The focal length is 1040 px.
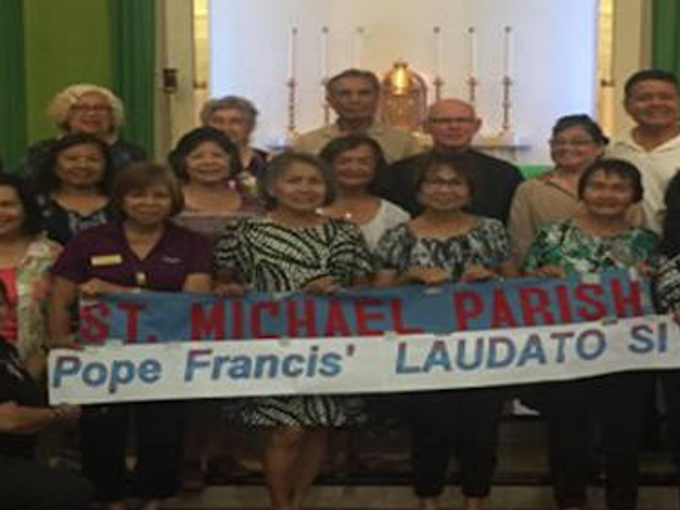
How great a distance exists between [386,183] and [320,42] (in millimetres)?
4894

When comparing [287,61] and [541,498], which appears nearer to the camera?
[541,498]

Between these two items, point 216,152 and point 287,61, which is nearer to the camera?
point 216,152

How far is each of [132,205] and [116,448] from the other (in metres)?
0.96

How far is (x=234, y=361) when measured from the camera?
3.91 meters

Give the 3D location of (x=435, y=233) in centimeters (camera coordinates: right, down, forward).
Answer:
(37, -8, 395)

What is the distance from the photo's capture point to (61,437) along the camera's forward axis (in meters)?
4.56

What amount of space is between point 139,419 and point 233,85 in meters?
5.66

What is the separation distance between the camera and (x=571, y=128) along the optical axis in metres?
4.25

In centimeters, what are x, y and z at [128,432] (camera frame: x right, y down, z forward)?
(-85, 71, 423)

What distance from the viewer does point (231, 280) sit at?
13.2 ft

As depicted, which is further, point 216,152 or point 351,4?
point 351,4

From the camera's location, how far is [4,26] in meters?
8.39

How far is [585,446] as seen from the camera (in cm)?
423

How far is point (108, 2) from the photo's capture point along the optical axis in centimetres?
837

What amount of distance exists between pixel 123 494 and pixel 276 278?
1.06 m

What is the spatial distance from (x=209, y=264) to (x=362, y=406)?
807 millimetres

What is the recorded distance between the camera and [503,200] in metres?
4.63

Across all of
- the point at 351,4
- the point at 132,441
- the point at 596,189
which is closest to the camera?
the point at 596,189

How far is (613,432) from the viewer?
13.2 ft

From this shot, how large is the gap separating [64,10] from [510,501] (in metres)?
5.81

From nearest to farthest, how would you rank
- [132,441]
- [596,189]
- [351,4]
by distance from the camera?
[596,189]
[132,441]
[351,4]

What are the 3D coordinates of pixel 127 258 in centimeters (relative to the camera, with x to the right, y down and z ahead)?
(-78, 1, 384)
